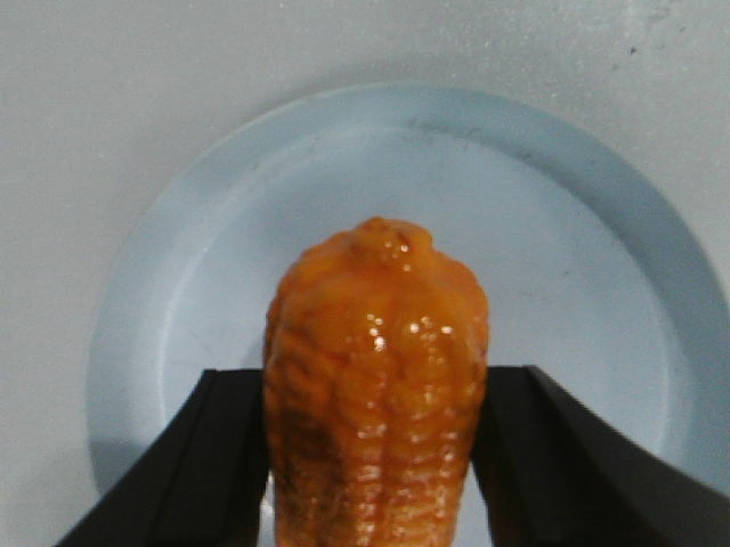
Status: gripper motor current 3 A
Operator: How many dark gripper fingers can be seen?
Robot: There are two dark gripper fingers in view.
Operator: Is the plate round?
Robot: Yes, it's round.
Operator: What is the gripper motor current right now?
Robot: The gripper motor current is 3 A.
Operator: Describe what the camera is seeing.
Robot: Two dark gripper fingers are on either side of a shiny orange object that looks like a cob of corn. Below it is a round, pale blue plate on a grey surface.
Operator: Which is closest to the camera between the corn at [376, 343] and the plate at [229, 228]?
Robot: corn
